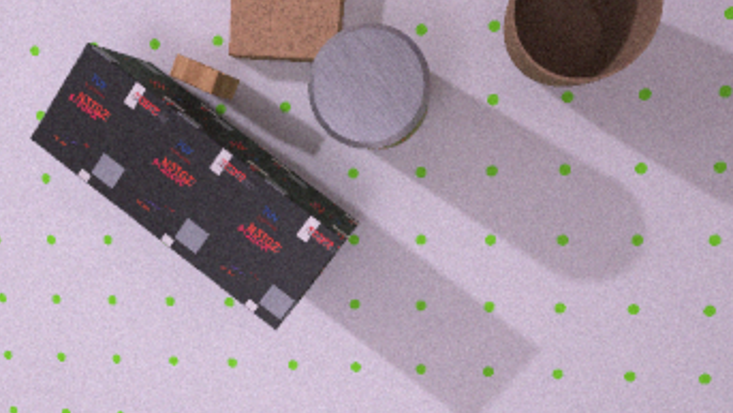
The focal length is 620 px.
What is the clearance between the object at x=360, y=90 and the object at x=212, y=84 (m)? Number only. 0.075
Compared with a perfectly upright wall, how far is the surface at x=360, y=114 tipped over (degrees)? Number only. 90
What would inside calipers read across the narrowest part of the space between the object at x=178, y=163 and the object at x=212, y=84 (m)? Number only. 0.008
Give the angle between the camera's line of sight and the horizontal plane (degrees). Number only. 83
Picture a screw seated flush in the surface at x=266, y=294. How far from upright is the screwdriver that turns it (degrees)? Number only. 0
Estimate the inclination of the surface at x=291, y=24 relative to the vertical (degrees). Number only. 90
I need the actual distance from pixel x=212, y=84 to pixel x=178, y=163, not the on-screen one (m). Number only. 0.072
